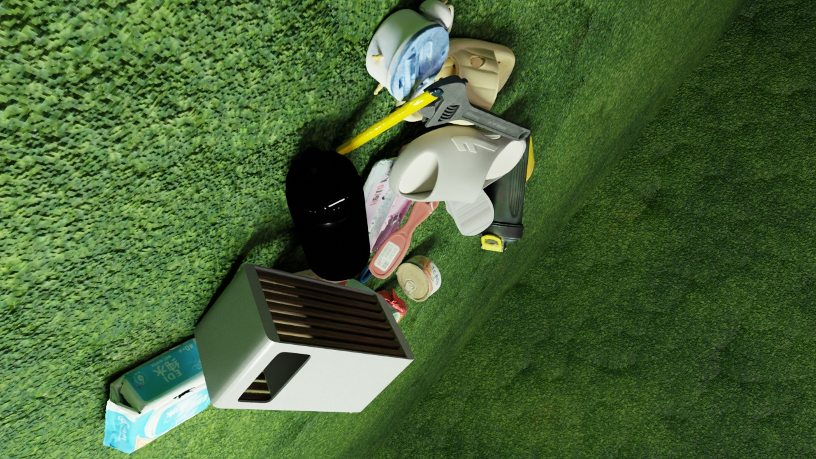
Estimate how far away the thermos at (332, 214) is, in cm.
68.7
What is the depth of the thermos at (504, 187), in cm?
107.3
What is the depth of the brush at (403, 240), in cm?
90.3
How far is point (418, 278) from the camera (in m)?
1.157
